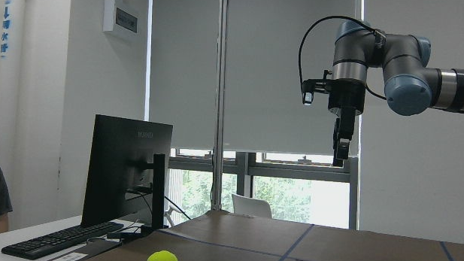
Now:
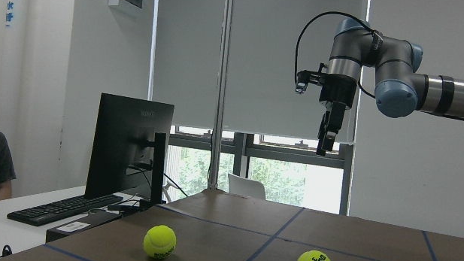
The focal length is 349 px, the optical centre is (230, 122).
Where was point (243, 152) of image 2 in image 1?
[246, 171]
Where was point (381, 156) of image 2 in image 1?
[388, 167]
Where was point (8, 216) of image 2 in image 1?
[2, 251]
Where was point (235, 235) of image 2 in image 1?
[242, 257]
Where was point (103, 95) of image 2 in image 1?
[97, 116]
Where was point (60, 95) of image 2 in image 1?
[57, 123]
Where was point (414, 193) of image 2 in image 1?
[425, 203]
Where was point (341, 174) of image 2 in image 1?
[348, 189]
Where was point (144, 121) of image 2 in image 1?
[141, 143]
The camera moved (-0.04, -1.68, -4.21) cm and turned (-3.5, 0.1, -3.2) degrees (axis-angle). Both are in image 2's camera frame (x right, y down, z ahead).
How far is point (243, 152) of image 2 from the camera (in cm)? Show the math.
Match in image 1: (246, 171)
Lens distortion: small
Corrected for the turn = (246, 171) rotated by (3.5, -0.1, 3.2) degrees = (243, 150)
Shift in y = 150 - 152 = -2 px, too small to triangulate
Depth by eye: about 289.5 cm
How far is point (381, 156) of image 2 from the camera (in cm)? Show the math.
Match in image 1: (388, 167)
Lens distortion: small
Corrected for the turn = (388, 167) rotated by (3.5, -0.1, 3.2) degrees = (384, 154)
Shift in x = 384 - 381 = 3 px, too small to triangulate
Depth by eye: about 227.9 cm
